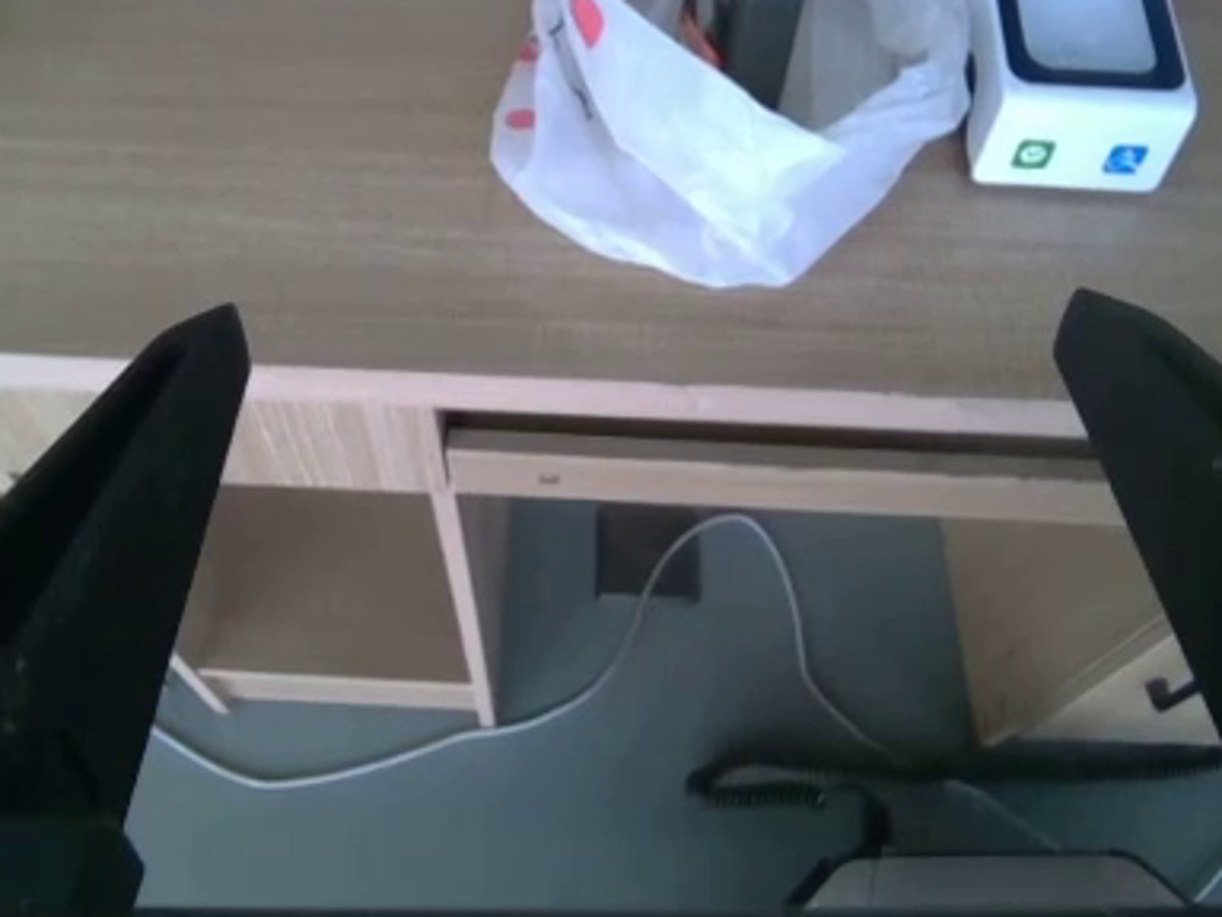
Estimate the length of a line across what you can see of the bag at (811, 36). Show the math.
Real size ≈ 20.5 cm
Edges: (529, 36), (965, 36)
Size in pixels = 965 − 529 = 436 px
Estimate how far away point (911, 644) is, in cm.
112.1
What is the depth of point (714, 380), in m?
0.46
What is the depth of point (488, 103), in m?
0.56
